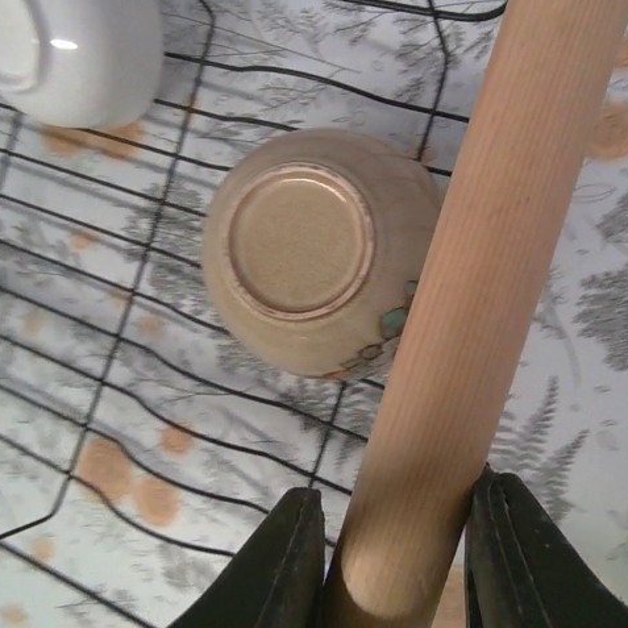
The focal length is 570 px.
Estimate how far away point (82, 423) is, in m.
0.342
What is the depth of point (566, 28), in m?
0.082
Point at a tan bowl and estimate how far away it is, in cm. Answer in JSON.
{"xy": [324, 209], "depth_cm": 20.4}
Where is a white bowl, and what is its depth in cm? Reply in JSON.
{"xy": [63, 52], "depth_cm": 26.4}
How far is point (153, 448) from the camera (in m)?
0.327
